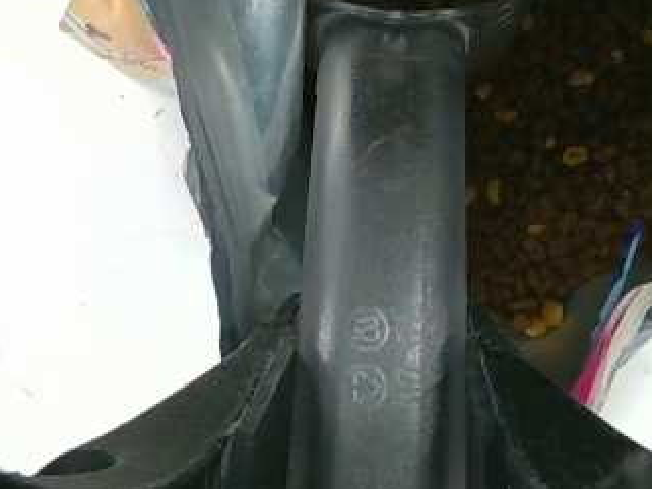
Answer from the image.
Which is nearer in depth, point (382,347) or point (273,130)? point (382,347)
Which is nearer in depth, point (525,406) or point (25,376)? point (525,406)
Which is nearer in depth, point (502,352) or point (384,80)? point (502,352)
Along the viewing direction, how far away is point (468,9)? [millimetres] No need to be exact. 137
